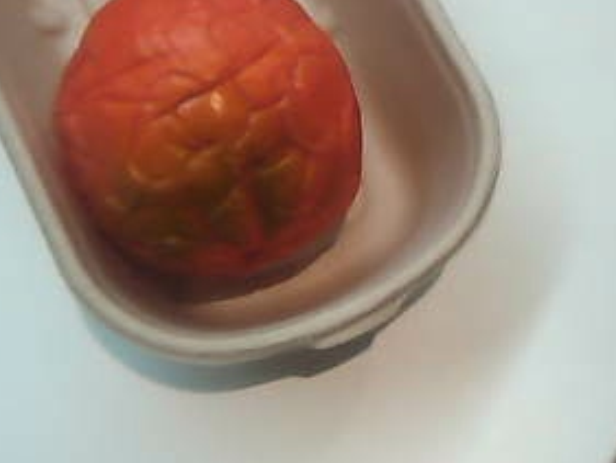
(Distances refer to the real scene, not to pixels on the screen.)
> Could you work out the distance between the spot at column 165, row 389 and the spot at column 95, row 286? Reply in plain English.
The estimated distance from the spot at column 95, row 286 to the spot at column 165, row 389 is 2.1 in.
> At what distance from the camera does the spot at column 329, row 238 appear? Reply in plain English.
The depth at the spot at column 329, row 238 is 11.2 in.
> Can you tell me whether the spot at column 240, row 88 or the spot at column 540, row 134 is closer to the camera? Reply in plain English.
In the comparison between the spot at column 240, row 88 and the spot at column 540, row 134, the closer to the camera is the spot at column 240, row 88.
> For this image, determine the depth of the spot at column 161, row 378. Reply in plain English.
The spot at column 161, row 378 appears at a camera distance of 10.9 in.
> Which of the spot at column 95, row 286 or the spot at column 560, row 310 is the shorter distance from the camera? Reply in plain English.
When the spot at column 95, row 286 and the spot at column 560, row 310 are compared by distance to the camera, the closer is the spot at column 95, row 286.
